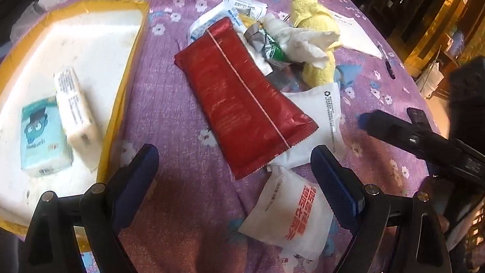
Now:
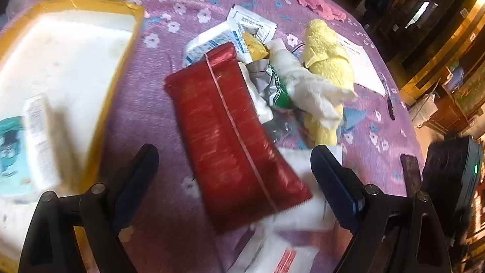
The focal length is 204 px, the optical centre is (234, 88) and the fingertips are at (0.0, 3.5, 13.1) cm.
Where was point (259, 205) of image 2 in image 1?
[271, 141]
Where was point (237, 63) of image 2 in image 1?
[235, 32]
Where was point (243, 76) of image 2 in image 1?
[241, 40]
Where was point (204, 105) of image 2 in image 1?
[210, 65]
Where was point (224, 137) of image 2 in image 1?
[231, 88]
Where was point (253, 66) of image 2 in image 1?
[249, 33]
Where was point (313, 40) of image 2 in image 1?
[296, 4]
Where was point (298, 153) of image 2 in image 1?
[298, 94]
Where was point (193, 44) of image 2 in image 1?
[195, 26]
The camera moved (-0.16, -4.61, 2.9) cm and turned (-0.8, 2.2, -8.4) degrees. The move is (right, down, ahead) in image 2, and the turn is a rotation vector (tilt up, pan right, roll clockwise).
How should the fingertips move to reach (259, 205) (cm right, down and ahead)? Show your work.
Match in image 1: (271, 141)
Lens distortion: too large to triangulate
Depth ≈ 14.2 cm
Right of the camera ≈ 2.0 cm
Down from the camera ≈ 9.2 cm
From the fingertips = (right, down, depth) - fingertips = (2.0, 9.2, 14.2) - (0.0, 3.5, 13.1) = (2.0, 5.7, 1.1) cm
Would closing now pinch that exact spot? no
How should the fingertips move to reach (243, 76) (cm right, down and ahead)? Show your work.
Match in image 1: (241, 40)
Lens distortion: small
Without the rotation = (241, 40) rotated by (0.8, -2.2, 8.4) degrees = (240, 38)
Shift in y = 38 - 76 = -38 px
Pixels from centre = 38 - 88 = -50 px
Depth = (focal length * move down - pixels from centre * move ahead) / shift = (204 * (-4.61) - (-50) * 2.9) / (-38) = (-940.44 - (-145)) / (-38) = -795.44 / (-38) = 20.9 cm
Right of the camera = (x - centre x) * depth / focal length = (243 - 234) * 20.9 / 204 = 0.9 cm
Down from the camera = (y - centre y) * depth / focal length = (76 - 88) * 20.9 / 204 = -1.2 cm
From the fingertips = (right, down, depth) - fingertips = (0.9, -1.2, 20.9) - (0.0, 3.5, 13.1) = (0.9, -4.7, 7.8) cm
Would closing now pinch that exact spot? no
